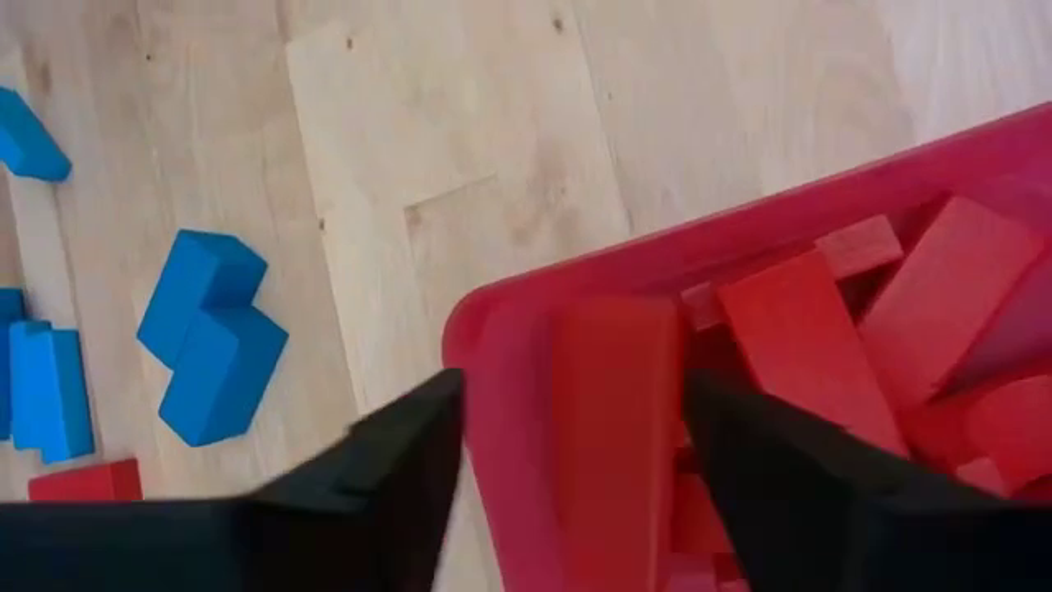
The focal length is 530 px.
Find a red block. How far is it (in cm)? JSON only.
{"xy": [104, 482], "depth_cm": 28.9}
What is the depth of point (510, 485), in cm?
16.0
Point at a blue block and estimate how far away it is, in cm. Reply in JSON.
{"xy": [235, 339], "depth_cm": 23.5}
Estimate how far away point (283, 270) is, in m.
0.26
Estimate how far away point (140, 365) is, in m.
0.29
